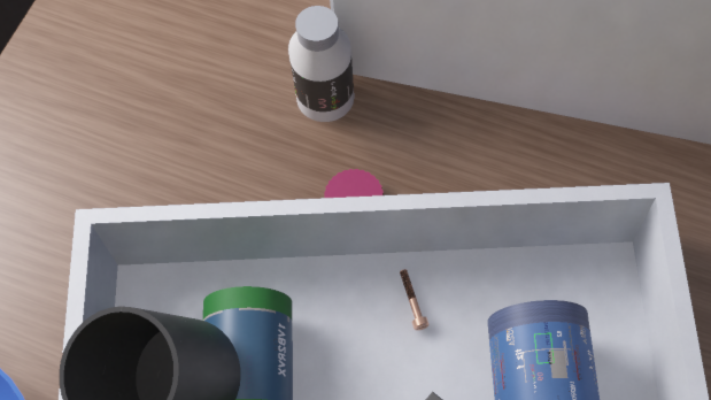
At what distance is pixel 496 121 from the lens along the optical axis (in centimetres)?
78.5

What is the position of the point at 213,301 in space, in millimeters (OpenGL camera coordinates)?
(-95, -68, -667)

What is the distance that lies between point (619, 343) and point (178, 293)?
317 mm

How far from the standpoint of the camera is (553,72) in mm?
740

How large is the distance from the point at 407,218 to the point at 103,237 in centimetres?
20.9

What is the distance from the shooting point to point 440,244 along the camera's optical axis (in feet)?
2.377

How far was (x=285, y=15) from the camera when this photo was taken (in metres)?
0.838

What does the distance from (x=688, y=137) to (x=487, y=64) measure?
16.7 cm

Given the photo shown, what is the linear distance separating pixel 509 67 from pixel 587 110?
7.5cm

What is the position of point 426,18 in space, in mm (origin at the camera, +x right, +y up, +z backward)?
(51, 129, -721)

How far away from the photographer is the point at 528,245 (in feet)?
2.401

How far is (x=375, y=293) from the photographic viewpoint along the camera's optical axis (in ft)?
2.368

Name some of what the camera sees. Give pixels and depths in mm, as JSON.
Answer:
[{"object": "bottle", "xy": [322, 66], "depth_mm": 727}]

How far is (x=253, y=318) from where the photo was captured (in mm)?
653

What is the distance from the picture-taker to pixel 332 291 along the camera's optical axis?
72.4cm
